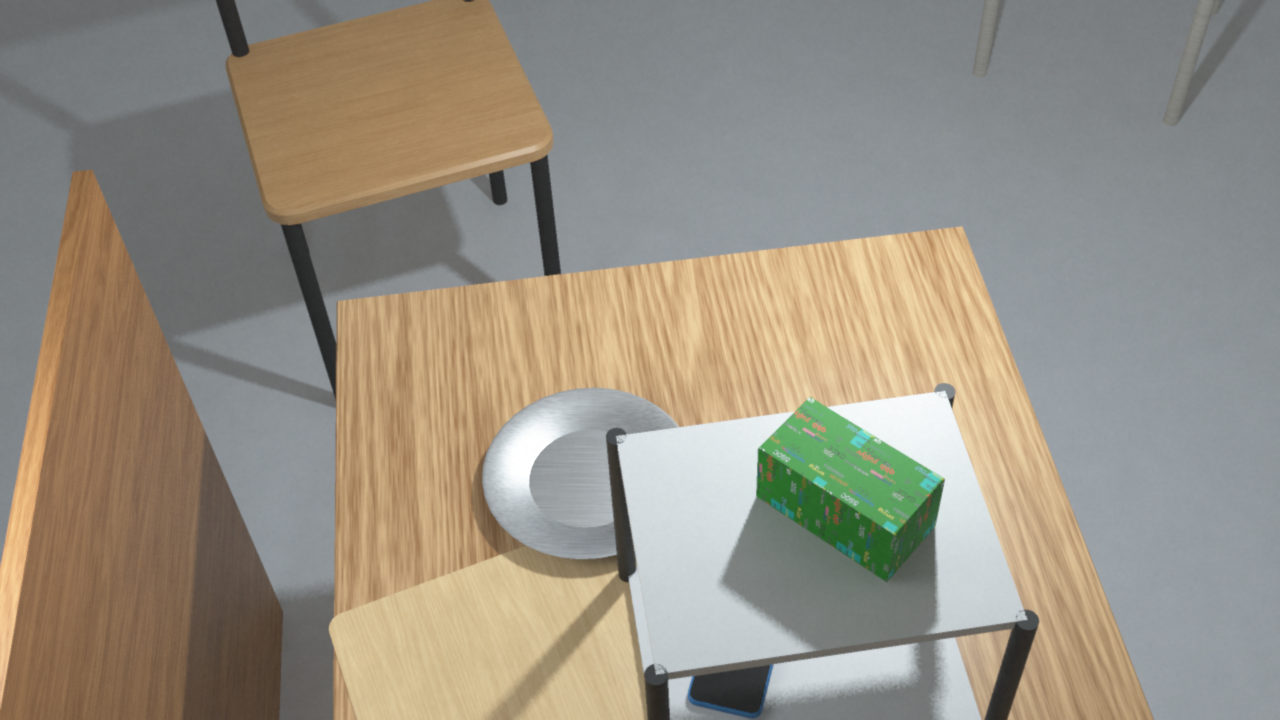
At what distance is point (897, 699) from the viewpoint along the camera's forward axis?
4.399 ft

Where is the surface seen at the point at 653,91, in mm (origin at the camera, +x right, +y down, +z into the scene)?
(27, -542, 2966)

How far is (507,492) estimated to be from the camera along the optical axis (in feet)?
4.943

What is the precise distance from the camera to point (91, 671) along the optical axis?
4.411ft

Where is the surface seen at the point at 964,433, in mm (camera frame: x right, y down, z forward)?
(342, 78, 1549)

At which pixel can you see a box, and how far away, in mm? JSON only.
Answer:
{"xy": [848, 488], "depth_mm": 1152}

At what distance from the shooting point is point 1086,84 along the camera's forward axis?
115.27 inches

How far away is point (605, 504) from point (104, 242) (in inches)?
23.42

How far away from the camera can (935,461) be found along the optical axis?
125.0cm

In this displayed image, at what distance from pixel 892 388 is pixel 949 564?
431 millimetres

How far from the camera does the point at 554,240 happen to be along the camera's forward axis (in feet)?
7.677

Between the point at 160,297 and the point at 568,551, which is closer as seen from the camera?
the point at 568,551

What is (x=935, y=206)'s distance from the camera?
2.720 metres

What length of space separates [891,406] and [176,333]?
1663 mm

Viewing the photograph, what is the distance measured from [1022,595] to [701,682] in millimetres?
328

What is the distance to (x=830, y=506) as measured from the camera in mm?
1161

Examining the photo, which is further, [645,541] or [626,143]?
[626,143]

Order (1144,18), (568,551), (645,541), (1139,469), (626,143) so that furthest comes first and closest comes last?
(1144,18)
(626,143)
(1139,469)
(568,551)
(645,541)
